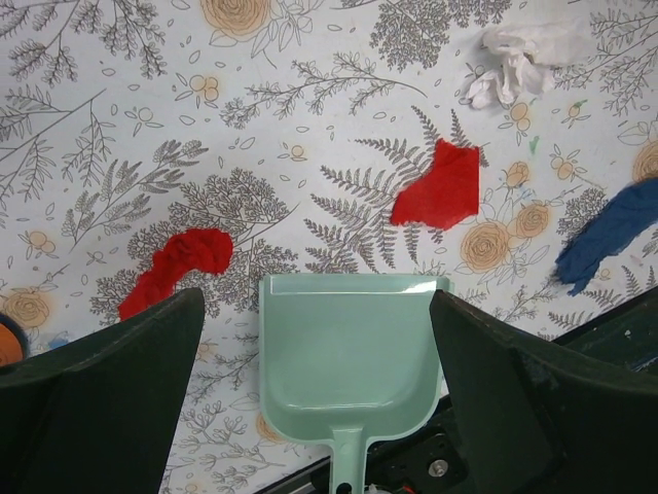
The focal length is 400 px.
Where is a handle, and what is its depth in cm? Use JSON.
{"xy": [348, 462], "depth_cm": 31.5}
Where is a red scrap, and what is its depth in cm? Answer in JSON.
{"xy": [444, 196], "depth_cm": 28.1}
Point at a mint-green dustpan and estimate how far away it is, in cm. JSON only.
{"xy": [351, 365], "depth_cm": 32.3}
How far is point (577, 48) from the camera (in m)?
0.263
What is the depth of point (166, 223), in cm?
26.4
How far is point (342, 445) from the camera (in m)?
0.314
